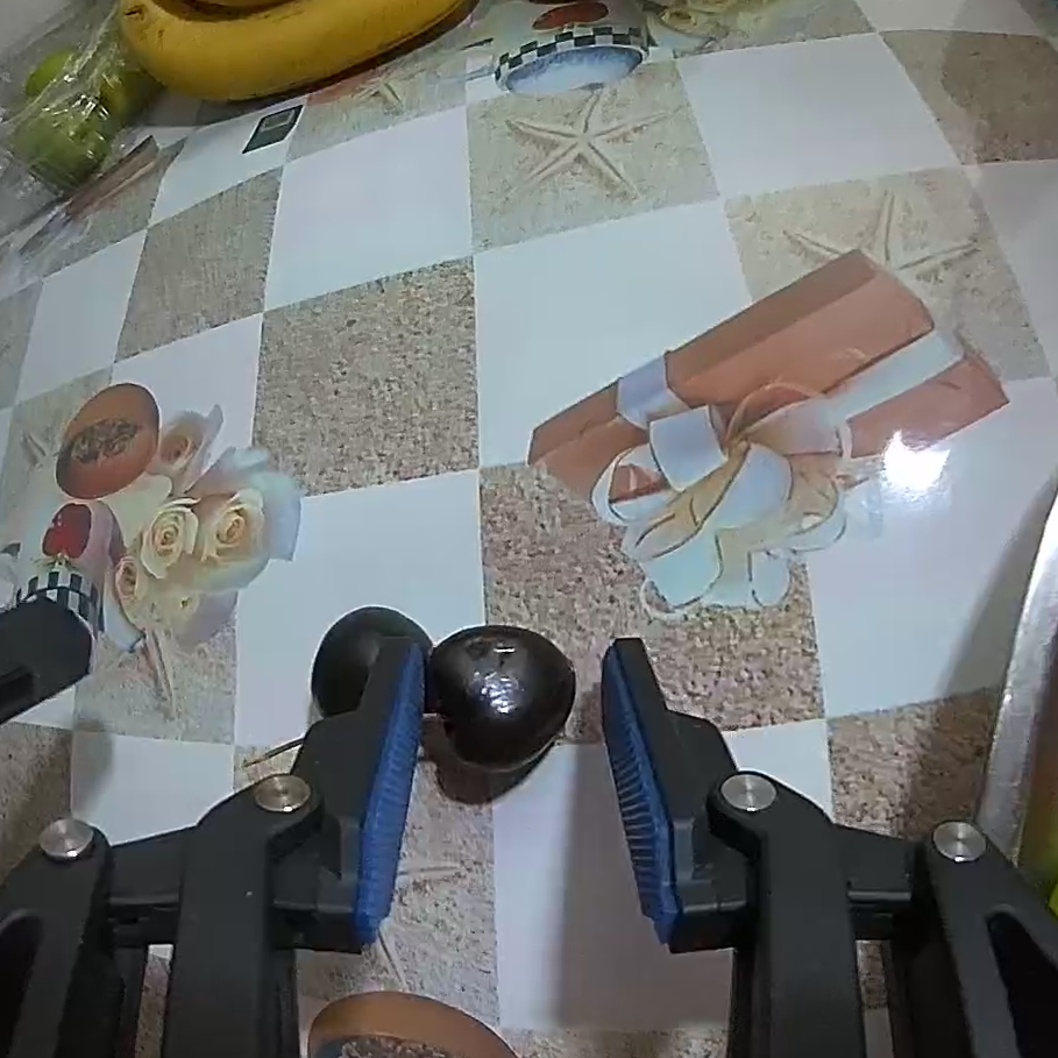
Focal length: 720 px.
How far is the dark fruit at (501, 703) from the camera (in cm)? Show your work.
Physical size ≈ 2.6 cm
Opposite edges: (501, 626), (501, 771)
Apparent size = 771 - 626 = 145 px
Depth = focal length × physical size / apparent size = 720 × 2.6 / 145 = 12.9 cm
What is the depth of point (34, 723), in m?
0.181
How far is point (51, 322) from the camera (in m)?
0.245
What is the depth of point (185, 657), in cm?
17.0
